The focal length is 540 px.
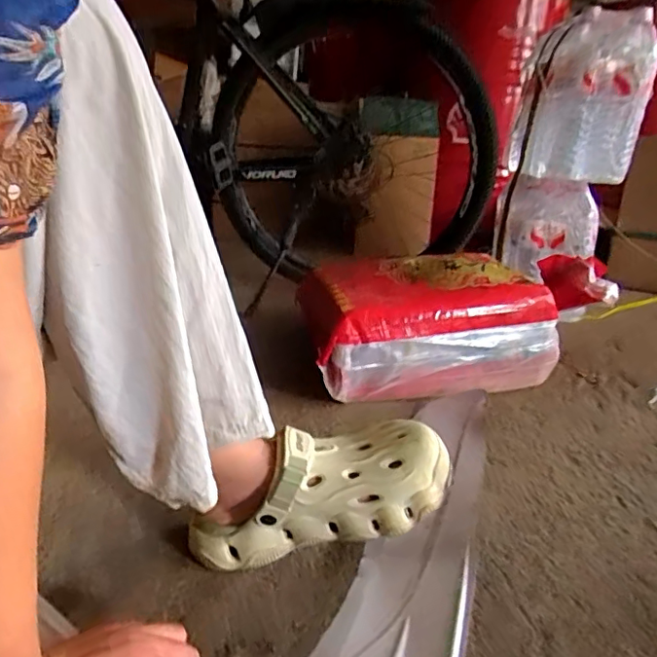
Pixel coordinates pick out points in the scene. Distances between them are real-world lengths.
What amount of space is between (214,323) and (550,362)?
2.414ft

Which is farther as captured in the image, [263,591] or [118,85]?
[263,591]

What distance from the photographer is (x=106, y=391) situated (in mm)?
366

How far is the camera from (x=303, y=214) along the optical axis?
1218 millimetres

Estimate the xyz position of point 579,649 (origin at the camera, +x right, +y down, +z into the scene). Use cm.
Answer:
(22.0, 28.1, 47.6)

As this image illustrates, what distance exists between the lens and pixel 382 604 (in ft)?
1.525

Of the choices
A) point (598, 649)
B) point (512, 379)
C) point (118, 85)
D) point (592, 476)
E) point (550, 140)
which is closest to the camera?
point (118, 85)

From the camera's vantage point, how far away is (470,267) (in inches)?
38.04

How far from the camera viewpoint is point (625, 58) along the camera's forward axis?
1.008m

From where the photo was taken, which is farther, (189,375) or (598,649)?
(598,649)

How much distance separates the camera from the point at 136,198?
0.315 m

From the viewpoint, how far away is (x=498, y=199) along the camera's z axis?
1.502 m

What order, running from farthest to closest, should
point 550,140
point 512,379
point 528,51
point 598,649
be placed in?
point 528,51 > point 550,140 > point 512,379 > point 598,649

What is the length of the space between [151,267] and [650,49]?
1.086m

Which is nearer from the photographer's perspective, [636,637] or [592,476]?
[636,637]

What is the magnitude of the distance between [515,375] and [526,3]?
145.0cm

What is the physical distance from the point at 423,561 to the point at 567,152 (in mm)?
924

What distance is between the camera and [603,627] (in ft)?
1.624

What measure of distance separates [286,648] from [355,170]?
92.6 cm

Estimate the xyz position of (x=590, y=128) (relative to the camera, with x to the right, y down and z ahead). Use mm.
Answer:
(518, -395, 1071)

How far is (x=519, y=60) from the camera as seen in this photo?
1.794m

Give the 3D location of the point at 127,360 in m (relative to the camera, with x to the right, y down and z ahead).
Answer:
(-0.130, 0.021, 0.356)

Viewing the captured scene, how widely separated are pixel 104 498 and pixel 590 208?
44.13 inches
